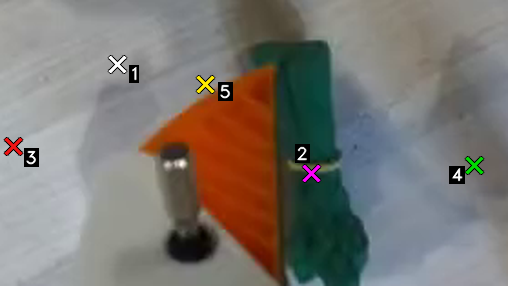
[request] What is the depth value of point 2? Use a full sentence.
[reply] The distance from the camera to point 2 comes out to 22.9 centimeters.
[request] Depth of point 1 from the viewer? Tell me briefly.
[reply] Point 1 is at a depth of 24.3 centimeters.
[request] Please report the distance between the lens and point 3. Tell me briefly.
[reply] Looking through the camera, point 3 is about 23.7 centimeters away.
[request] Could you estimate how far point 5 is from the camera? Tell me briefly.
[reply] The camera depth at point 5 is 25.0 centimeters.
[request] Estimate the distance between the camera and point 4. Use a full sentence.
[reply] Relative to the camera, point 4 sits at a depth of 28.1 centimeters.
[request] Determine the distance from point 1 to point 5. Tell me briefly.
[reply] The Euclidean distance from point 1 to point 5 measures 3.3 centimeters.
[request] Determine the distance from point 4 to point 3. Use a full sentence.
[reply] A string stretched from point 4 to point 3 would measure 18.4 centimeters.
